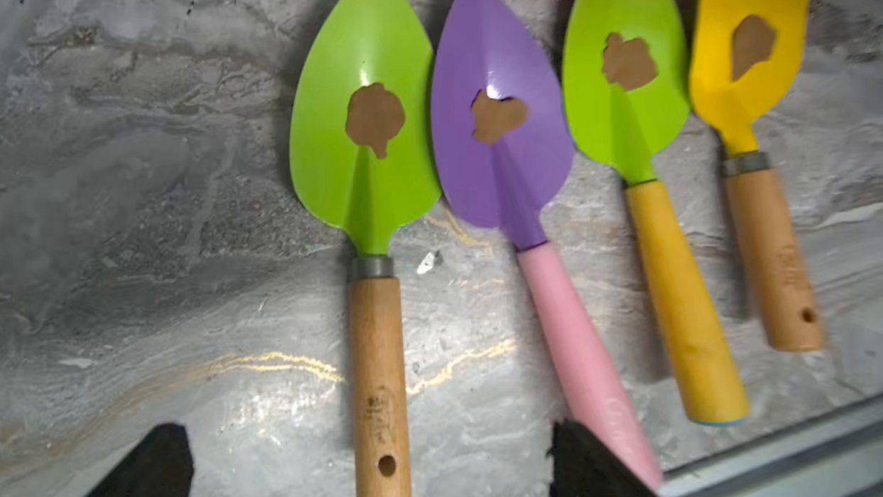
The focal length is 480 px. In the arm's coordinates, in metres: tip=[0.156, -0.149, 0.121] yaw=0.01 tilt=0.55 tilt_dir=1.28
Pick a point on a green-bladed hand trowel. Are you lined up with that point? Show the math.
Green-bladed hand trowel: at (365, 179)
Where the gripper would land: (328, 323)
Offset right in the image ~ 0.016 m
Offset up in the image ~ 0.059 m
Image right, in the arm's axes = (cos(yaw), sin(yaw)) = (cos(0.01), sin(0.01)) = (1.000, 0.010)
Image up, in the arm's axes = (-sin(yaw), cos(yaw)) = (-0.010, 1.000)
Move = offset right * image right + offset up * image up = 0.016 * (1.000, 0.010) + 0.059 * (-0.010, 1.000) = (0.015, 0.059) m
Goal = tip + move = (0.156, -0.149) + (0.015, 0.059) = (0.171, -0.090) m
Distance to move = sqrt(0.015**2 + 0.059**2) = 0.061 m
Lined up (within 0.02 m)? 0.061 >= 0.02, so no
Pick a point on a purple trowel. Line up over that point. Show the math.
Purple trowel: at (502, 138)
Where the gripper would land: (328, 323)
Offset right in the image ~ 0.082 m
Offset up in the image ~ 0.078 m
Image right, in the arm's axes = (cos(yaw), sin(yaw)) = (cos(0.01), sin(0.01)) = (1.000, 0.010)
Image up, in the arm's axes = (-sin(yaw), cos(yaw)) = (-0.010, 1.000)
Move = offset right * image right + offset up * image up = 0.082 * (1.000, 0.010) + 0.078 * (-0.010, 1.000) = (0.081, 0.079) m
Goal = tip + move = (0.156, -0.149) + (0.081, 0.079) = (0.237, -0.070) m
Distance to move = sqrt(0.081**2 + 0.079**2) = 0.113 m
Lined up already (within 0.02 m)? 0.113 >= 0.02, so no
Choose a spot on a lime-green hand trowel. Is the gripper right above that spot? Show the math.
Lime-green hand trowel: at (625, 60)
Where the gripper would land: (328, 323)
Offset right in the image ~ 0.146 m
Offset up in the image ~ 0.116 m
Image right, in the arm's axes = (cos(yaw), sin(yaw)) = (cos(0.01), sin(0.01)) = (1.000, 0.010)
Image up, in the arm's axes = (-sin(yaw), cos(yaw)) = (-0.010, 1.000)
Move = offset right * image right + offset up * image up = 0.146 * (1.000, 0.010) + 0.116 * (-0.010, 1.000) = (0.145, 0.117) m
Goal = tip + move = (0.156, -0.149) + (0.145, 0.117) = (0.301, -0.032) m
Distance to move = sqrt(0.145**2 + 0.117**2) = 0.186 m
Lined up (within 0.02 m)? 0.186 >= 0.02, so no
